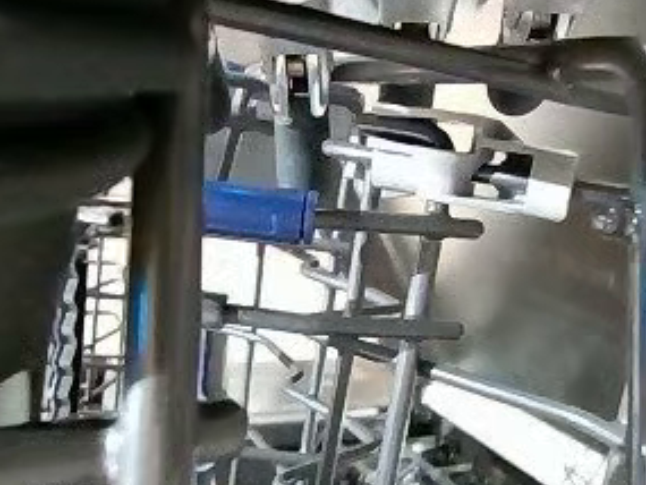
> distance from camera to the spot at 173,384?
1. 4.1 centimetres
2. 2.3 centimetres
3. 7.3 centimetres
3
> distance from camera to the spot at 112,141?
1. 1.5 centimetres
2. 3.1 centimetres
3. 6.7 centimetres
3
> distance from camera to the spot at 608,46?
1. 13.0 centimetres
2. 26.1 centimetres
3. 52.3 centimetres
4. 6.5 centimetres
1
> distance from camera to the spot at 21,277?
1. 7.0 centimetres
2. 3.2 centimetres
1
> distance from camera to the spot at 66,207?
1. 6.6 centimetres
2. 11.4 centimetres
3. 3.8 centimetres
1
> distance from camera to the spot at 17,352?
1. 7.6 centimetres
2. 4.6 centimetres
1
